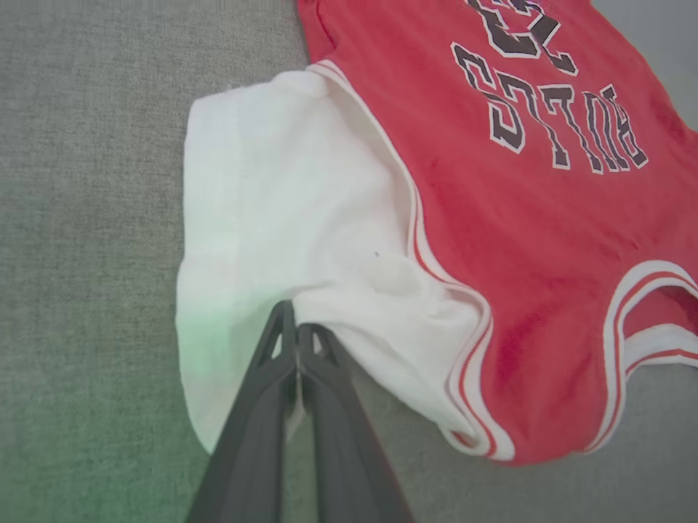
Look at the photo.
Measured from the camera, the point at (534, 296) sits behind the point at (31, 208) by 63 mm.
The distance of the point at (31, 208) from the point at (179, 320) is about 58 mm.
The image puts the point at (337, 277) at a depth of 115 mm.
